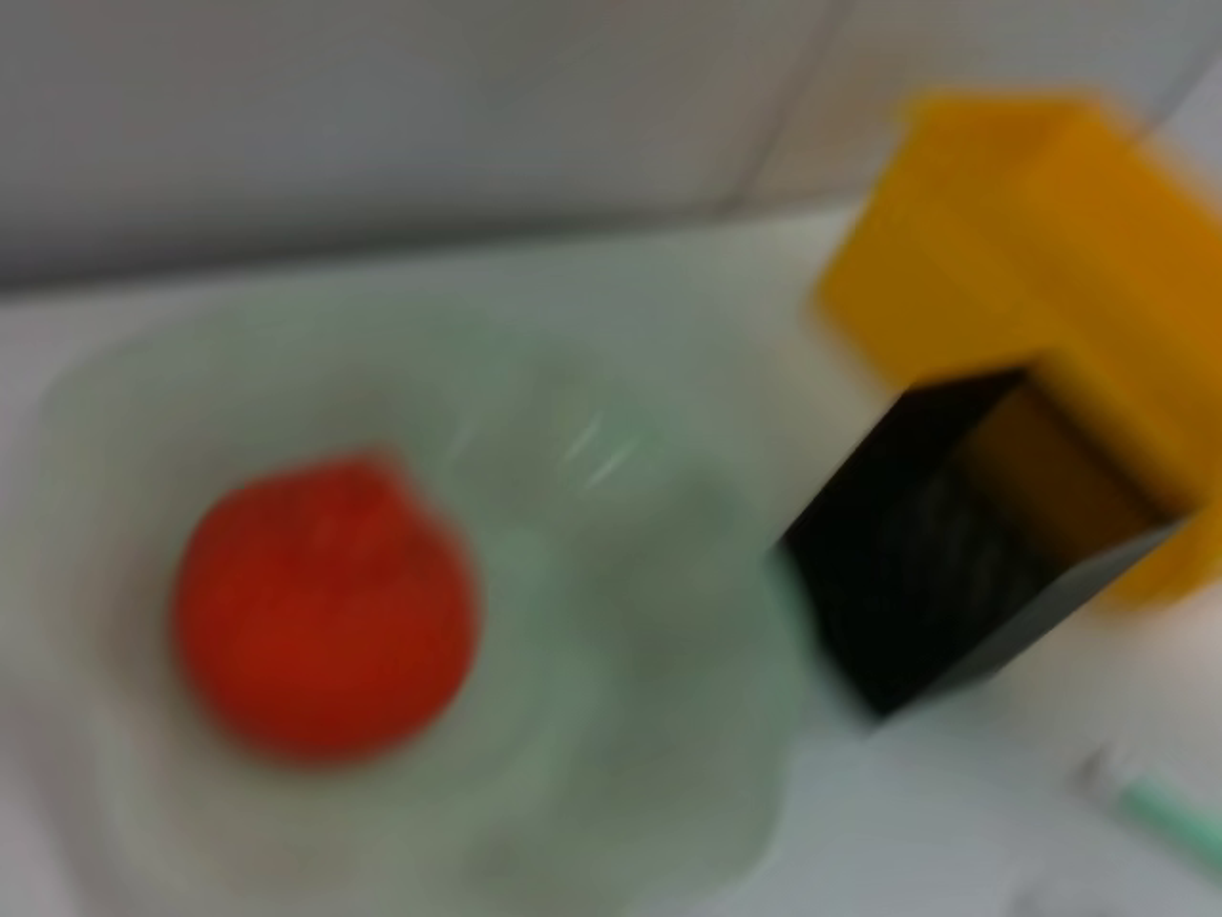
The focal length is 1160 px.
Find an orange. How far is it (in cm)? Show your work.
Pixel: (319, 604)
Endpoints: (176, 657), (471, 571)
Size in the image = sqrt((471 - 176)^2 + (657 - 571)^2) = 307 px
Real size ≈ 7.6 cm
Distance = focal length * real size / size in the image = 1160 * 7.6 / 307 = 28.7 cm
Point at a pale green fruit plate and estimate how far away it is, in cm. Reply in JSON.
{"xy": [697, 650], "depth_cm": 36.1}
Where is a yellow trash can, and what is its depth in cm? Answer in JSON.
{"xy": [1032, 249], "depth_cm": 45.6}
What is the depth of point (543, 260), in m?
0.504
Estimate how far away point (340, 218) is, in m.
0.451
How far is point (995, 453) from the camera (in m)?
0.409
